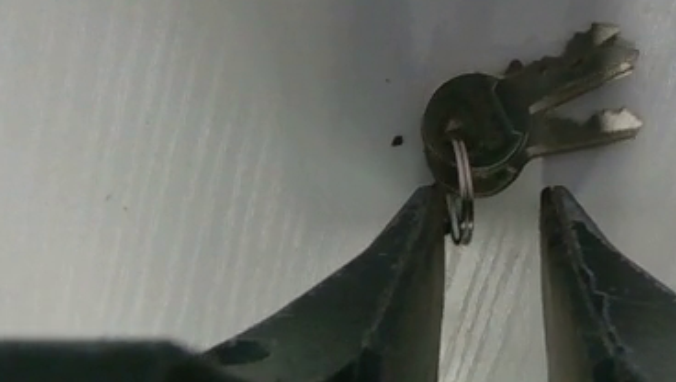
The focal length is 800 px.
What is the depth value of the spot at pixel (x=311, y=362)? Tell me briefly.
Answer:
Close to 7.4 cm.
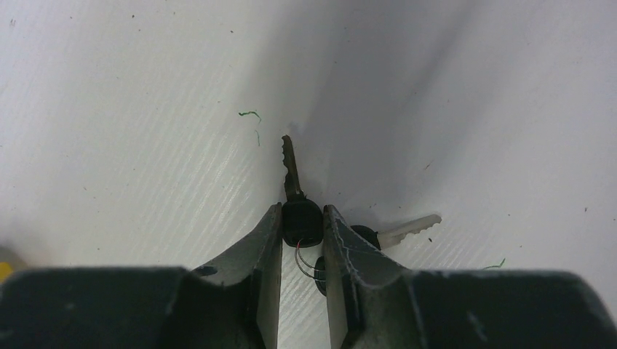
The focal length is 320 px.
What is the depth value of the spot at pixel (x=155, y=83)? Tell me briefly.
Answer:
Close to 15.1 cm.
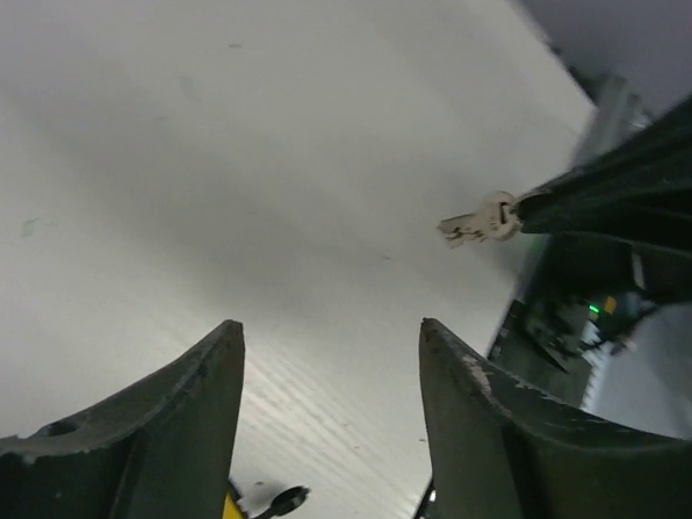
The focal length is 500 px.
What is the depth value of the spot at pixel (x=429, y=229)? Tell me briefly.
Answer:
Close to 41.6 cm.
